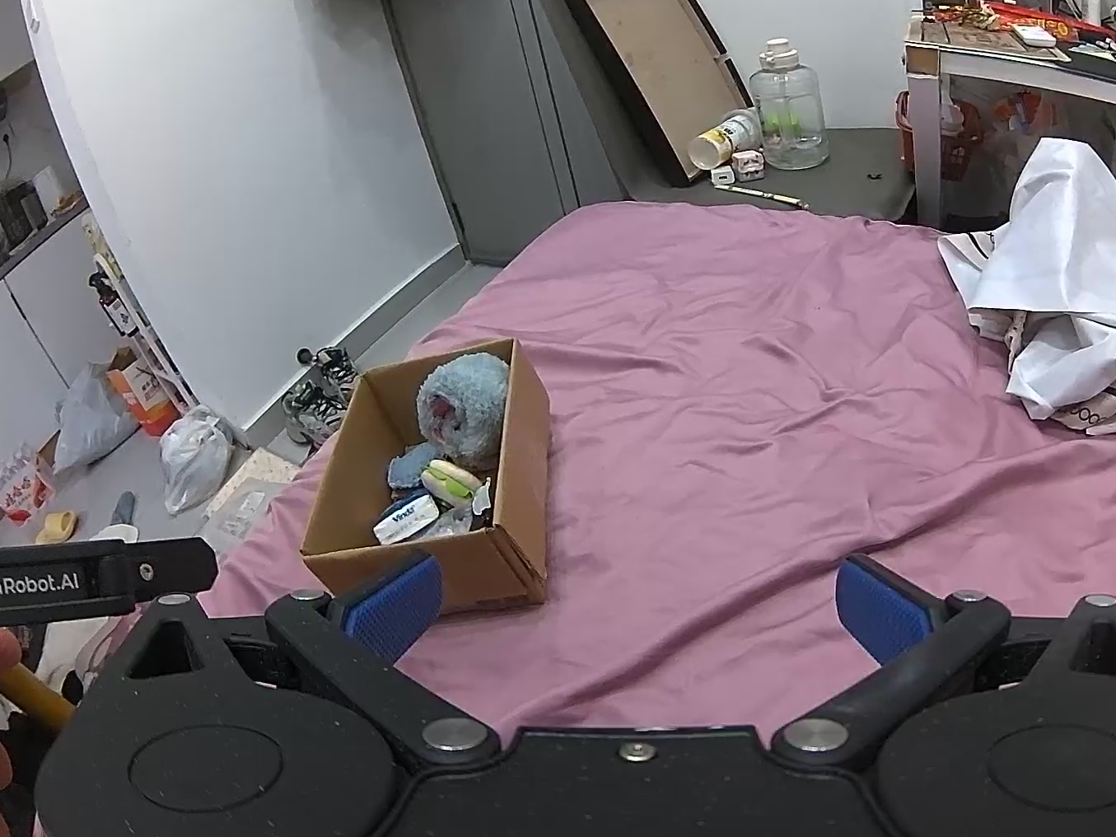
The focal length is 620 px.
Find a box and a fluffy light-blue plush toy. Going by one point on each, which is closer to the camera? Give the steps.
Box: pixel (494, 567), depth ~ 38.2 cm
Fluffy light-blue plush toy: pixel (462, 399), depth ~ 45.9 cm
Comparison: 38.2 < 45.9
Closer: box
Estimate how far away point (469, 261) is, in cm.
191.0
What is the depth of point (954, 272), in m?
0.571
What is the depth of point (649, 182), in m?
0.980
